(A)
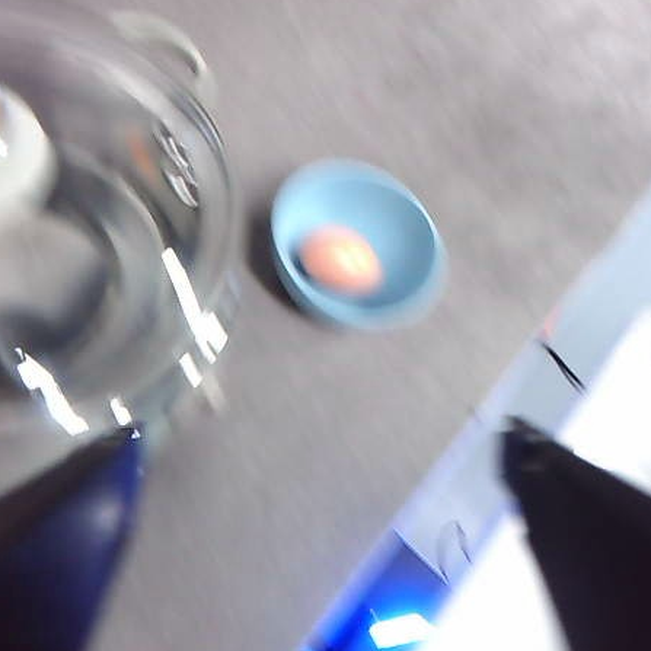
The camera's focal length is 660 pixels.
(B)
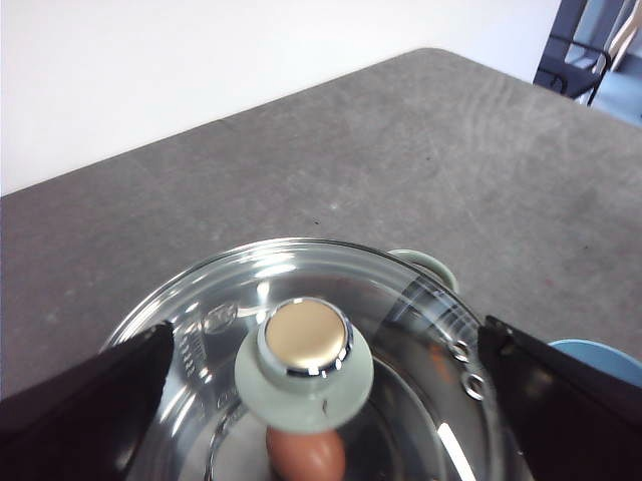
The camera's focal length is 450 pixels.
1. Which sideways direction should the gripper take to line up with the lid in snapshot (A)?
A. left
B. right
A. left
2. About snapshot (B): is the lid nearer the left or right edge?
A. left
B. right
B. right
